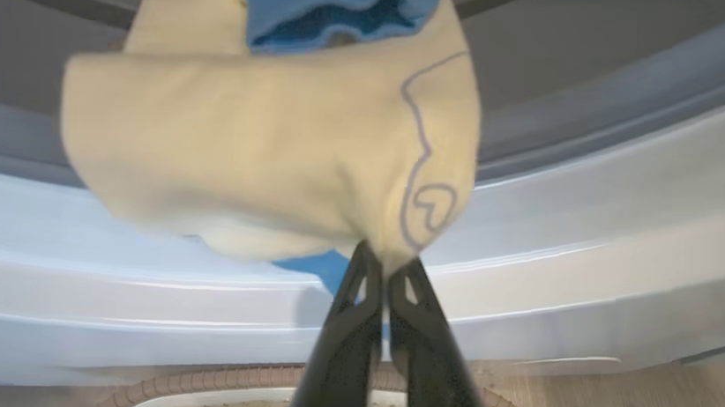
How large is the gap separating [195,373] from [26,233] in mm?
141

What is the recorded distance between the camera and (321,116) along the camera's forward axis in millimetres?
96

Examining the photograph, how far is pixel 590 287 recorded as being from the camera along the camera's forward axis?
15.8cm

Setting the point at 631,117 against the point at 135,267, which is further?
the point at 135,267

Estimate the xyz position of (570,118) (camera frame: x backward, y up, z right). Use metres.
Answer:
(-0.095, 0.019, 0.047)

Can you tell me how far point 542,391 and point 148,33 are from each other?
16.45 inches

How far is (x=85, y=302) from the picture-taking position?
6.86 inches

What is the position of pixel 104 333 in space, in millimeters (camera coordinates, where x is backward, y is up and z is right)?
(-189, -55, -109)

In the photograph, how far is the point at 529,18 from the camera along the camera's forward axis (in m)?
0.105

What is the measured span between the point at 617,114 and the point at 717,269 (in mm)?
87

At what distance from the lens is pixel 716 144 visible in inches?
4.09

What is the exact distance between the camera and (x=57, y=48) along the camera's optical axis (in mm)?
118

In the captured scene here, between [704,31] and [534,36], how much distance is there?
35 mm

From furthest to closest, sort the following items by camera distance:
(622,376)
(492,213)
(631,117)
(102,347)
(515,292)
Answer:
(622,376) → (102,347) → (515,292) → (492,213) → (631,117)

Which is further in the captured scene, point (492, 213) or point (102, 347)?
point (102, 347)

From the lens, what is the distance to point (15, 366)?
0.248 meters

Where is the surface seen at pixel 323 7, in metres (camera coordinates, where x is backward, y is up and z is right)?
(-0.124, 0.057, -0.011)

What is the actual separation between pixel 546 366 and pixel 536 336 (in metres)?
0.116

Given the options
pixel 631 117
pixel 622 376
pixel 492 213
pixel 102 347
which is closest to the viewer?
pixel 631 117

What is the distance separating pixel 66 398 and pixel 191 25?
1.272 ft

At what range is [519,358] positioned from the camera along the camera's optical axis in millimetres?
271

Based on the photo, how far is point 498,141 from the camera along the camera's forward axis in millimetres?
100

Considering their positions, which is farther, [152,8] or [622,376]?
[622,376]
